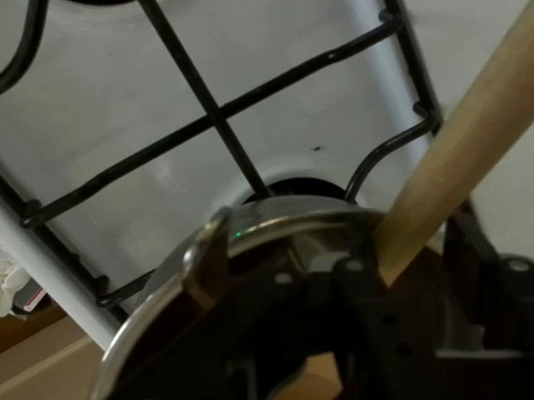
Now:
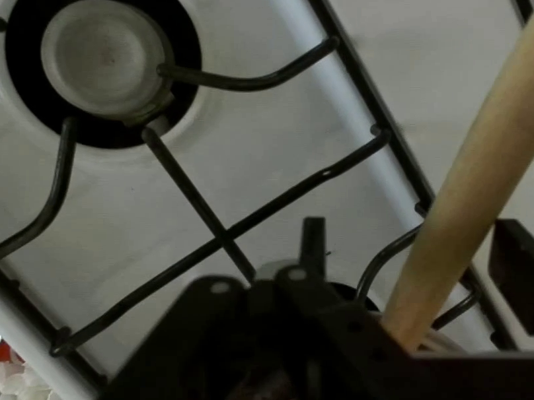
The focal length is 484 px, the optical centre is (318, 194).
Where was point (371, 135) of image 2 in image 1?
[379, 21]
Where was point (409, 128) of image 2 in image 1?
[419, 17]
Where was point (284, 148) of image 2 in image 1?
[283, 27]
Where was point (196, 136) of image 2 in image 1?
[183, 3]
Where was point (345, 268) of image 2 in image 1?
[334, 166]
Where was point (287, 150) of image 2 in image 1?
[285, 30]
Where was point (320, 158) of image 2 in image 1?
[320, 43]
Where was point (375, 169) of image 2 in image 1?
[377, 62]
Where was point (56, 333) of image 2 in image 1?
[24, 205]
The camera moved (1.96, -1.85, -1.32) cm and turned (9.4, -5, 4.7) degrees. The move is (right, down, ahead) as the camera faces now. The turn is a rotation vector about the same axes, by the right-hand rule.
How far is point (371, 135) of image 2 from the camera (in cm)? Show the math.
In image 1: (379, 21)
Lens distortion: small
With the camera's turn undone = (379, 21) rotated by (-9.4, 5, -4.7) degrees = (408, 99)
Disparity in x = 408 - 371 = 37 px
Pixels from centre = 408 - 318 = 90 px
Depth = (focal length × move right - pixels from centre × move ahead) / disparity = (484 × 1.96 - 90 × (-1.32)) / 37 = (948.64 - (-118.8)) / 37 = 1067.44 / 37 = 28.8 cm
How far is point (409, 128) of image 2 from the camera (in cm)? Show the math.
In image 1: (419, 17)
Lens distortion: small
With the camera's turn undone = (419, 17) rotated by (-9.4, 5, -4.7) degrees = (447, 91)
Disparity in x = 447 - 409 = 38 px
Pixels from centre = 447 - 318 = 129 px
Depth = (focal length × move right - pixels from centre × move ahead) / disparity = (484 × 1.96 - 129 × (-1.32)) / 38 = (948.64 - (-170.28)) / 38 = 1118.92 / 38 = 29.4 cm
